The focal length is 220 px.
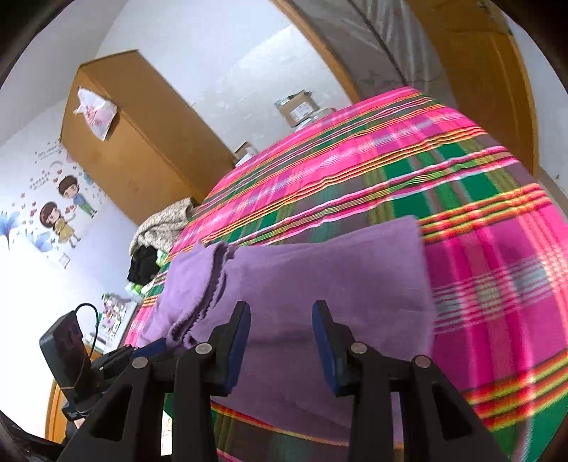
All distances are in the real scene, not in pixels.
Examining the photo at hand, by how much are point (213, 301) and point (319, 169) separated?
0.871ft

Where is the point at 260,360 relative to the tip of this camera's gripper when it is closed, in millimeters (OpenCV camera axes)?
(-16, 42, 10)

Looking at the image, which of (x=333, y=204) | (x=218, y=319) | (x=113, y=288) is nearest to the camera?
(x=218, y=319)

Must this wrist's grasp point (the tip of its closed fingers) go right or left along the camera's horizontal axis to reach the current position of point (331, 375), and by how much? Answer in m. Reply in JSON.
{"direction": "right", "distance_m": 0.018}

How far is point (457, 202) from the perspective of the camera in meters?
0.15

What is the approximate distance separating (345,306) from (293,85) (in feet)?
4.71

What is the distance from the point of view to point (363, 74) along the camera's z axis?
1091 mm

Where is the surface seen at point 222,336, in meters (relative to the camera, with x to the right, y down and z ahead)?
(-0.026, 0.038, 0.088)

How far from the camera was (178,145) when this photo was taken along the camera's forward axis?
1140 mm

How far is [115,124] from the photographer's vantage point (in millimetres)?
849

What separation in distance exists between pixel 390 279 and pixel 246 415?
0.16 metres

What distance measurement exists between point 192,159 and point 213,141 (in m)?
0.30

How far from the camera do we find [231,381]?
0.226 ft

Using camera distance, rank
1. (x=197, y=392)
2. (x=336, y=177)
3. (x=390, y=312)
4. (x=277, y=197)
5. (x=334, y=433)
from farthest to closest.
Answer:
(x=277, y=197), (x=336, y=177), (x=390, y=312), (x=334, y=433), (x=197, y=392)

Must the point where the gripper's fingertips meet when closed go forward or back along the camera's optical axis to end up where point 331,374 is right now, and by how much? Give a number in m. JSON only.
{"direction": "back", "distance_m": 0.058}

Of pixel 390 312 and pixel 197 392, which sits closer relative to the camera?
pixel 197 392

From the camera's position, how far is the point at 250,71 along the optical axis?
105.3 cm

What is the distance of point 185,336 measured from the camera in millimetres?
214

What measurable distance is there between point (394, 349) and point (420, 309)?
29 mm

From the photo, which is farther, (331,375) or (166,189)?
(166,189)

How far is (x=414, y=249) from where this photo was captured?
125 millimetres

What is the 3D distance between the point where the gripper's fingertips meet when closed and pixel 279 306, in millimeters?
46

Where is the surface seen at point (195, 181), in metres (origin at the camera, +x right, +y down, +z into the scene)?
(-0.523, -0.414, 1.212)

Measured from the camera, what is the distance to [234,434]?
132mm

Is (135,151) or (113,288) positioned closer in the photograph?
(135,151)

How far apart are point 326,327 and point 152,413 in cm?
8.0

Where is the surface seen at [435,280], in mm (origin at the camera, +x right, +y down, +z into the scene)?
(110, 22, 127)
